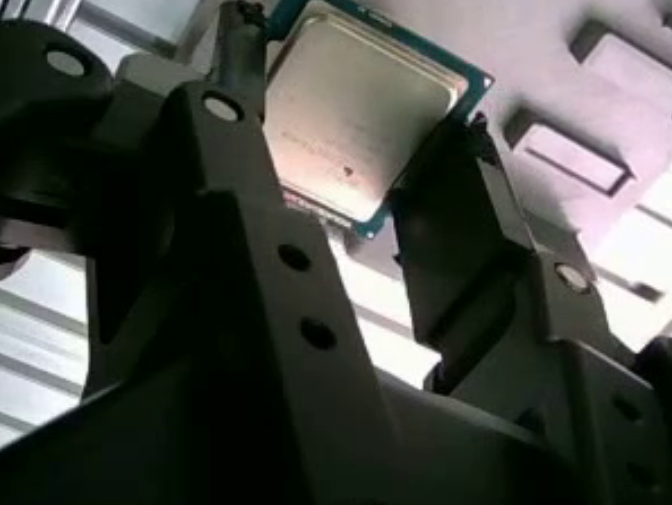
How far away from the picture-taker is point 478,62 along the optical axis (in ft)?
1.24

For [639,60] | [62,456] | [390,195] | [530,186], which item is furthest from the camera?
[530,186]

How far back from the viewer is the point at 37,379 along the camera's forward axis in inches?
18.81

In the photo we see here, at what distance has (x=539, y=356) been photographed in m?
0.11

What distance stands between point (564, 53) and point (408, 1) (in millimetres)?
71

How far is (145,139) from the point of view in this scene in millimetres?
110

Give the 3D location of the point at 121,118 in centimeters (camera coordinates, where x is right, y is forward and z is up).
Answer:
(-2.7, 11.1, 1.7)

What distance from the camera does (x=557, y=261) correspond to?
12.5cm

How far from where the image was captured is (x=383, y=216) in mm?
158

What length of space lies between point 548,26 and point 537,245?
0.27 metres

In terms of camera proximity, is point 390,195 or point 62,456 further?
point 390,195

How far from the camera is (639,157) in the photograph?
40.8 cm

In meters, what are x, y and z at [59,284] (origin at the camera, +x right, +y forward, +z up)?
(-0.137, 0.441, -0.015)

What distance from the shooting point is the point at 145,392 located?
76 millimetres

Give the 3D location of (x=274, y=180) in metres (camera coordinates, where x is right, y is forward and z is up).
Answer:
(-0.007, 0.103, 0.008)

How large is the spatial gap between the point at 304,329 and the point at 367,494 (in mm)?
19

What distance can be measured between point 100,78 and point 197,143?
0.02m

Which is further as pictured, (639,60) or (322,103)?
(639,60)

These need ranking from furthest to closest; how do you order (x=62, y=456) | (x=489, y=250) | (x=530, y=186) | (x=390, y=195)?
(x=530, y=186) → (x=390, y=195) → (x=489, y=250) → (x=62, y=456)

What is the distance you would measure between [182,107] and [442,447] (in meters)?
0.05

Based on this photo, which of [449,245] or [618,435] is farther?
[449,245]

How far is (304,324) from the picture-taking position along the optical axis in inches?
3.23
